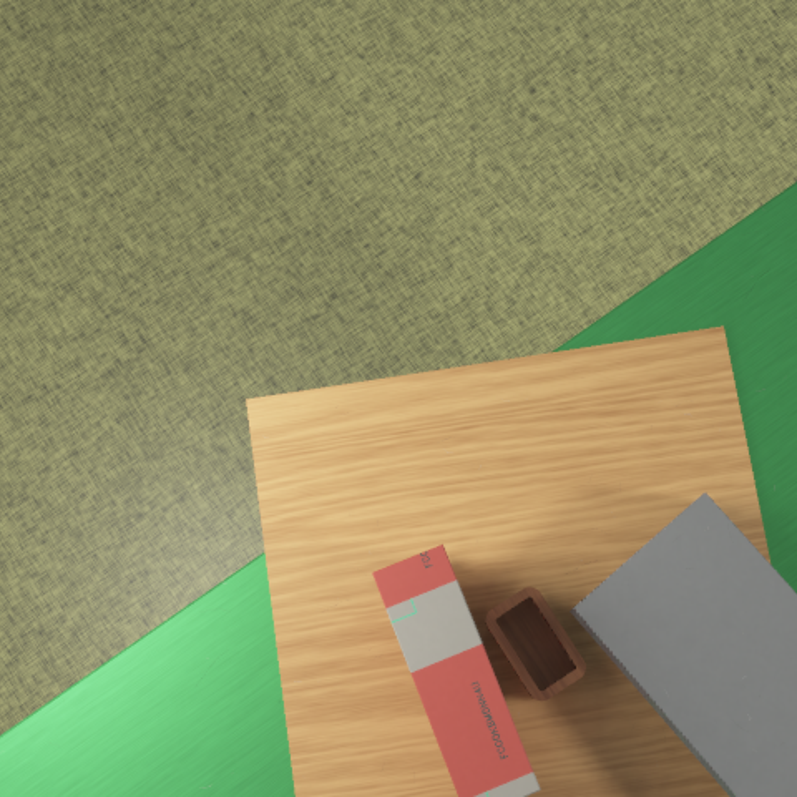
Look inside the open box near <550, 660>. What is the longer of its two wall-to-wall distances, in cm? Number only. 6.1
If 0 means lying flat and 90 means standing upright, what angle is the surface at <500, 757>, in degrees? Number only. 0
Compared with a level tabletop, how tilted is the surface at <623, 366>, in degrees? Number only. 0
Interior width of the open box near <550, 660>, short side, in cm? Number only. 3.1
